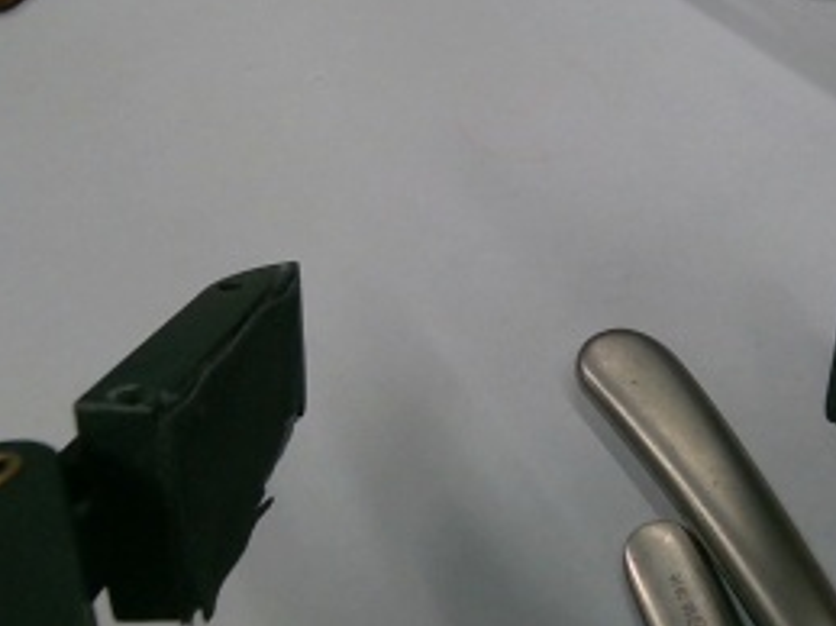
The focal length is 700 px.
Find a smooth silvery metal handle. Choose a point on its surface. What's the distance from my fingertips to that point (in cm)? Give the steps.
Where the fingertips would meet: at (552, 289), depth ~ 11.2 cm
Smooth silvery metal handle: at (640, 385), depth ~ 12.8 cm
Ahead = object depth - fingertip depth = 12.8 - 11.2 = 1.6 cm
Right of the fingertips ~ 1.7 cm
Down from the fingertips ~ 1.8 cm
Distance = sqrt(ahead**2 + right**2 + down**2) = sqrt(1.6**2 + 1.7**2 + 1.8**2) = 2.9 cm
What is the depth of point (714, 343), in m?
0.136
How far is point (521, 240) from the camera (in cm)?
15.4
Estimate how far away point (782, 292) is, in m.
0.142
